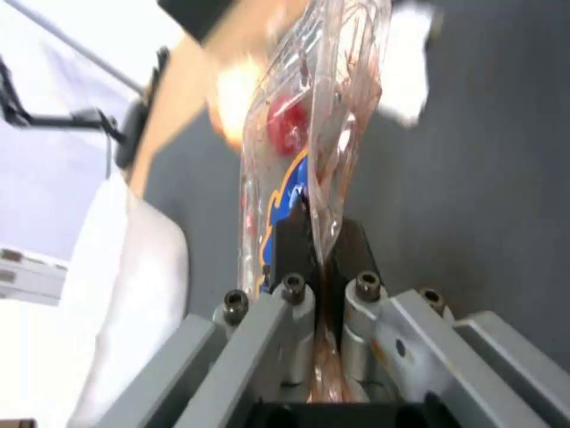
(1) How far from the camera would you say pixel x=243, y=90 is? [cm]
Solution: I'd estimate 26.4 centimetres.
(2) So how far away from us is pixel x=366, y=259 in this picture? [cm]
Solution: Roughly 10.5 centimetres.
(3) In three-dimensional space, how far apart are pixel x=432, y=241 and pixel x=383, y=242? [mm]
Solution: About 29 millimetres.
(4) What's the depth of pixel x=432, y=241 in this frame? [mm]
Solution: It's 161 millimetres away.
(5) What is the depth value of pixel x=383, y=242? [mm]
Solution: Pixel x=383, y=242 sits about 181 millimetres away.
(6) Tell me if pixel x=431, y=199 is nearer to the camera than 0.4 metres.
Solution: yes
